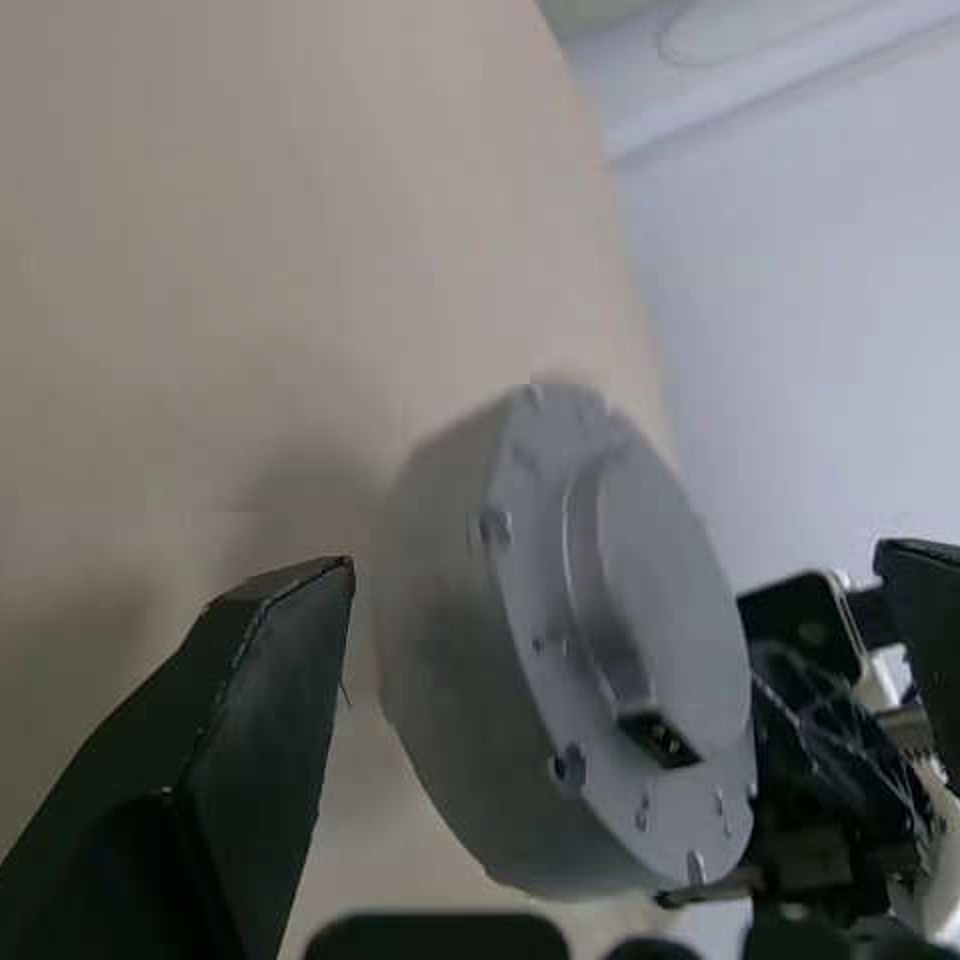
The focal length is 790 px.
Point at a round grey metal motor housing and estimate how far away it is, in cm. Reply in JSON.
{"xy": [563, 655], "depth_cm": 11.2}
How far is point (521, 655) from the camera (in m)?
0.104
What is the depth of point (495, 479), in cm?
11.4
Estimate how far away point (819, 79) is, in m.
0.910
